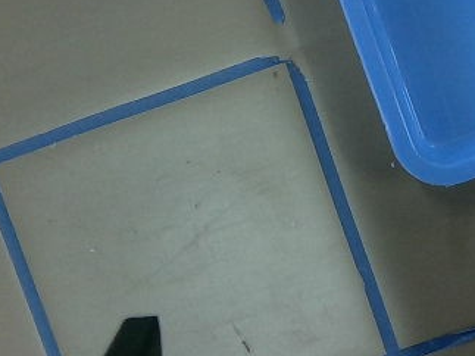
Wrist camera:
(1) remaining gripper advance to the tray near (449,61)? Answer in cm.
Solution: 34.2 cm.
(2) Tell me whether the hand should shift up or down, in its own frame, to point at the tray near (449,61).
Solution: Shift up.
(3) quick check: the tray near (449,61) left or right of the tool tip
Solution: Right, I think.
